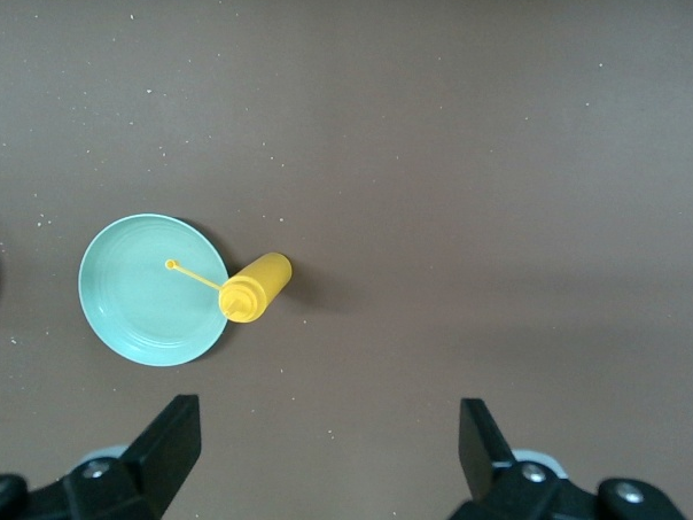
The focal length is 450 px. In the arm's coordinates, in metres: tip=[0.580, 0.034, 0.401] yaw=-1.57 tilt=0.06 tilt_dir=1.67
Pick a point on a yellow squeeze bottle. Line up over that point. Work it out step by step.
Yellow squeeze bottle: at (256, 287)
Spot straight below the gripper: (370, 254)
Error right in the image: about -0.107 m
Error up in the image: about -0.013 m
Image right, in the arm's axes = (cos(yaw), sin(yaw)) = (cos(-1.57), sin(-1.57)) = (0.001, -1.000)
Image up, in the arm's axes = (-sin(yaw), cos(yaw)) = (1.000, 0.001)
Move = error right * image right + error up * image up = -0.107 * (0.001, -1.000) + (-0.013) * (1.000, 0.001) = (-0.013, 0.107) m
Target = tip + move = (0.580, 0.034) + (-0.013, 0.107) = (0.567, 0.141) m
Length of the move = sqrt((-0.013)^2 + 0.107^2) = 0.108 m
Lined up to begin with (within 0.02 m)? 0.108 >= 0.02, so no
